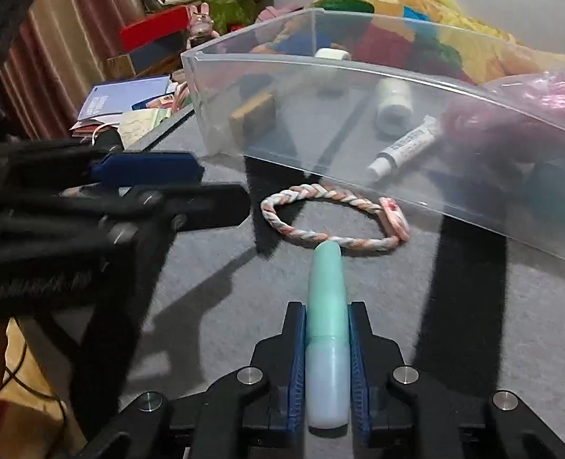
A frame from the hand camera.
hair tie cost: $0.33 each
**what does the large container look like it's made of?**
clear plastic

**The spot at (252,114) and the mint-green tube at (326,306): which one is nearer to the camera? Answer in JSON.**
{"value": "mint-green tube"}

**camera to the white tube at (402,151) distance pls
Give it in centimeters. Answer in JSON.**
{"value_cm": 14.4}

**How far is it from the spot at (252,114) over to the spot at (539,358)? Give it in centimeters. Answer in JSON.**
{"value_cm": 19.1}

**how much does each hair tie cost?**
each hair tie costs $0.33.

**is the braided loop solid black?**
no, it's white and orange-pink

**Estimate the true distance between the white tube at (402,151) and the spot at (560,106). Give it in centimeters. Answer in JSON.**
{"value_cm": 7.9}

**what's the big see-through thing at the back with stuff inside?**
it's a clear storage box.

